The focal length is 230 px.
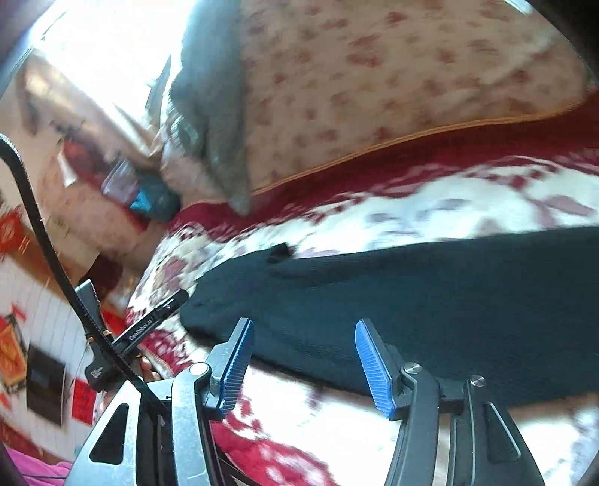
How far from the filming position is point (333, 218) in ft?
1.04

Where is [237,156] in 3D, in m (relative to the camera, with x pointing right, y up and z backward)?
(-0.152, 0.260, -0.494)

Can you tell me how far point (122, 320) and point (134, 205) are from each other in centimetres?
91.0

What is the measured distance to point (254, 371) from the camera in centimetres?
24.2

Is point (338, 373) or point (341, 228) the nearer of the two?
point (338, 373)

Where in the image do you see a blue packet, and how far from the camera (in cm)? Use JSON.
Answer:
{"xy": [149, 197], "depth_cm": 91.3}

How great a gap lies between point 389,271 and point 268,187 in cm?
41.2

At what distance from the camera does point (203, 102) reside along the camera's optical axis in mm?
425

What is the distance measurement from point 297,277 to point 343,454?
0.583 feet

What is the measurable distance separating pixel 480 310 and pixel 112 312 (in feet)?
5.90

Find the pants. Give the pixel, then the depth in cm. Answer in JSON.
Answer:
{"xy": [430, 295], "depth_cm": 13.9}

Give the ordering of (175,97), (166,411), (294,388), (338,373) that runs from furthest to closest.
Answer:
(175,97) → (294,388) → (338,373) → (166,411)

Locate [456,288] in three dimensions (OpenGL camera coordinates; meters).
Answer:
(0.101, -0.015, -0.126)

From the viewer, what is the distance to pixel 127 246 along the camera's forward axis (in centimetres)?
131.8

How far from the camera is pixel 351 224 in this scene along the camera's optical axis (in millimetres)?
280

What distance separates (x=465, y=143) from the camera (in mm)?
219

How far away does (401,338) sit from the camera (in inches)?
5.45

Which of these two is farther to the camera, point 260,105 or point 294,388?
point 260,105

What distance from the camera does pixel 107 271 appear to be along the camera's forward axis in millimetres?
1159
